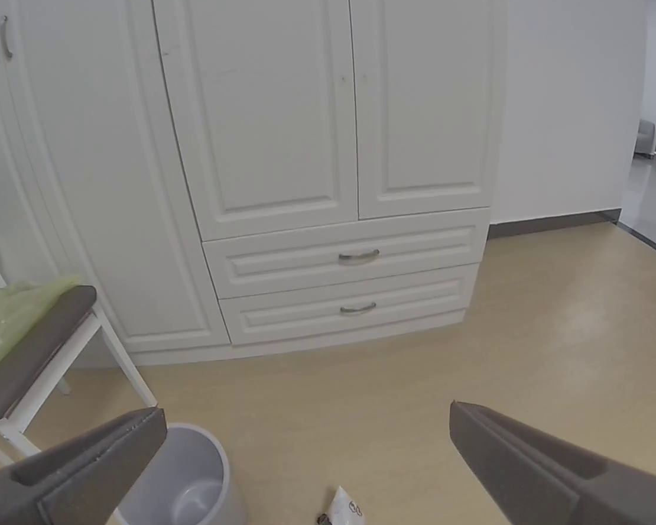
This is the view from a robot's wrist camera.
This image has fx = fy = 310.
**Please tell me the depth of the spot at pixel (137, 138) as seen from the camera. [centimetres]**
56.7 centimetres

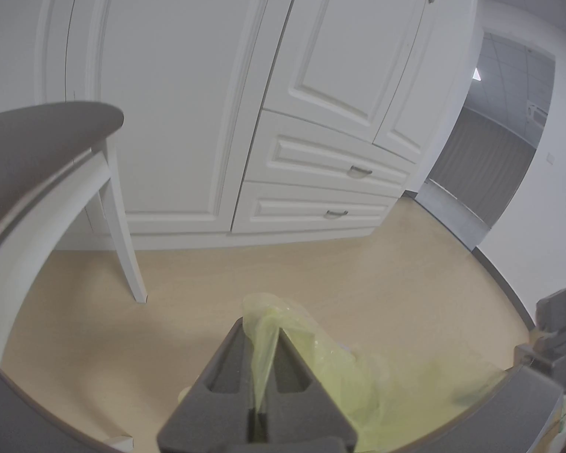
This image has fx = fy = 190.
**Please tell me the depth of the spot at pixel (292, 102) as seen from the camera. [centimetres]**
38.7 centimetres

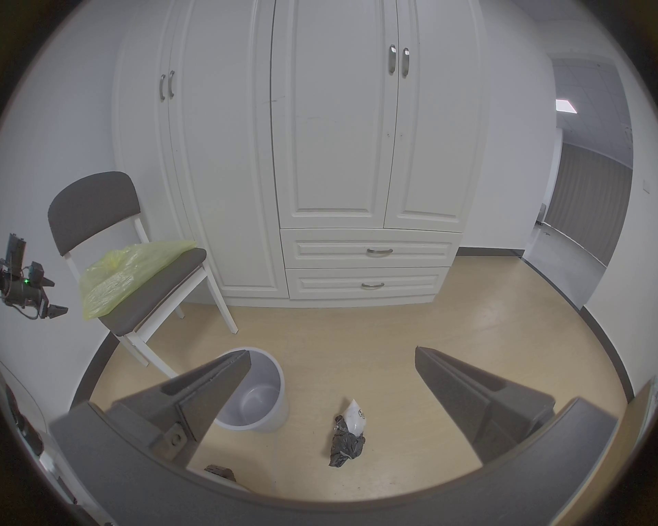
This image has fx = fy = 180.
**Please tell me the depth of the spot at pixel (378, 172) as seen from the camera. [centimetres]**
55.4 centimetres

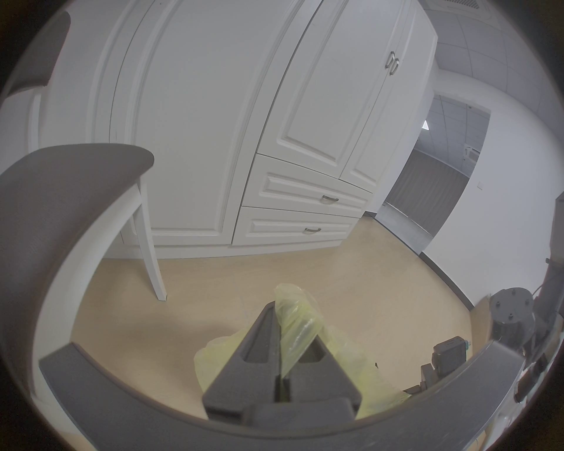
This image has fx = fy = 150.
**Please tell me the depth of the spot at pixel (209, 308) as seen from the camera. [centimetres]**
42.8 centimetres

